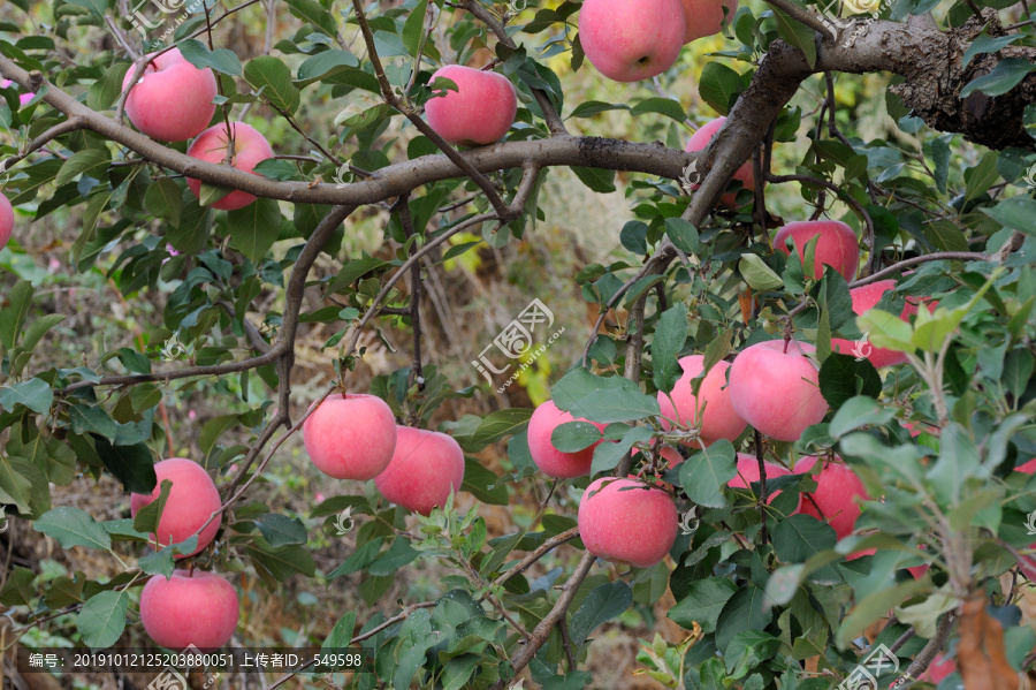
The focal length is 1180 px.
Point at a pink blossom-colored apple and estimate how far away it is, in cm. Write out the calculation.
Location: (777, 388)
Edge pixels: (751, 346), (802, 431)
Size in pixels = sqrt((802 - 751)^2 + (431 - 346)^2) = 99 px
True size: about 7.4 cm
Depth = focal length * true size / size in pixels = 1180 * 7.4 / 99 = 88.2 cm
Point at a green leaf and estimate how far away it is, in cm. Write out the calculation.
Location: (669, 347)
Edge pixels: (662, 389), (676, 304)
Size in pixels = sqrt((676 - 662)^2 + (389 - 304)^2) = 86 px
True size: about 6.8 cm
Depth = focal length * true size / size in pixels = 1180 * 6.8 / 86 = 93.3 cm
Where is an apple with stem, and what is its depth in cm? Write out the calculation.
Location: (182, 503)
Edge pixels: (173, 457), (193, 554)
Size in pixels = sqrt((193 - 173)^2 + (554 - 457)^2) = 99 px
True size: about 9.8 cm
Depth = focal length * true size / size in pixels = 1180 * 9.8 / 99 = 116.8 cm
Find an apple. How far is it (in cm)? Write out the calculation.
Location: (627, 522)
Edge pixels: (579, 505), (675, 538)
Size in pixels = sqrt((675 - 579)^2 + (538 - 505)^2) = 102 px
True size: about 8.1 cm
Depth = focal length * true size / size in pixels = 1180 * 8.1 / 102 = 93.7 cm
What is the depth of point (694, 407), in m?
0.932
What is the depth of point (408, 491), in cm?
118.7
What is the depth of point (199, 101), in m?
1.106
